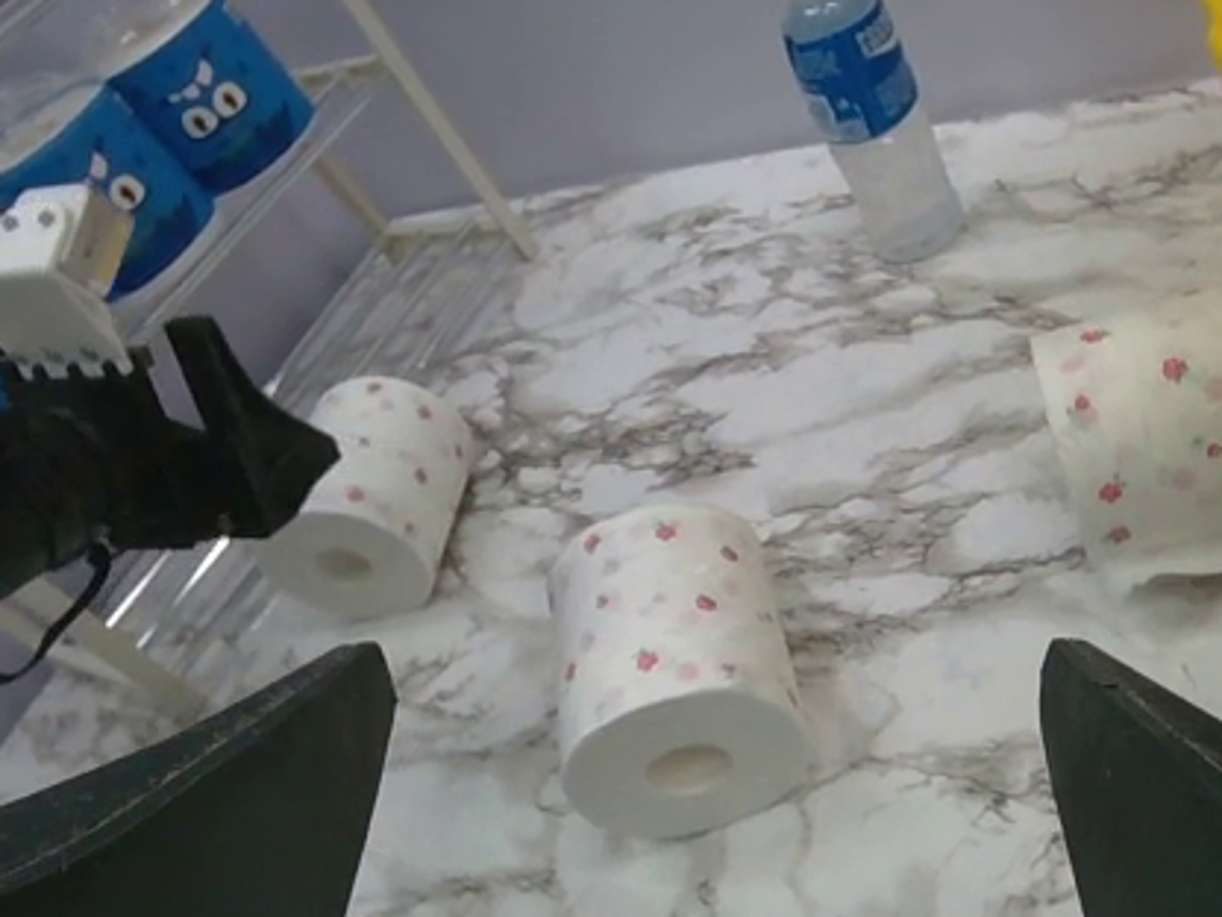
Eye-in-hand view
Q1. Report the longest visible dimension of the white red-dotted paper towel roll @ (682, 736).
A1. approx. 0.149 m

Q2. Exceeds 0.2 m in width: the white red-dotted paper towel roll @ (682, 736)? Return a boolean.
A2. false

